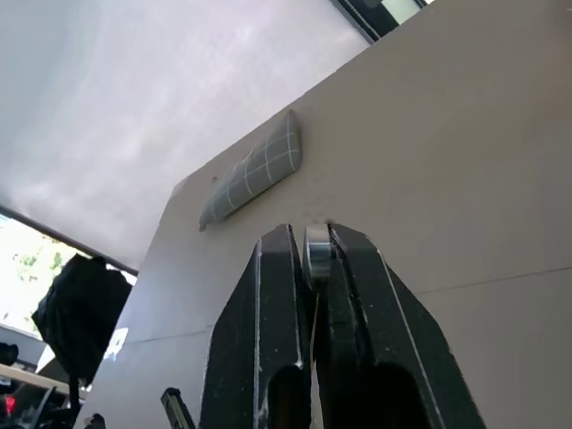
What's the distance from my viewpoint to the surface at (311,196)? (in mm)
It's 484 mm away.
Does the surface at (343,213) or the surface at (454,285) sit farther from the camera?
Looks like the surface at (343,213).
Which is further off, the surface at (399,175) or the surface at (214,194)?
Looks like the surface at (214,194).
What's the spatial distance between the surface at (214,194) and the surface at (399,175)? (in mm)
~321 mm
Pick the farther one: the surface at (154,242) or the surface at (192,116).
The surface at (192,116) is further away.
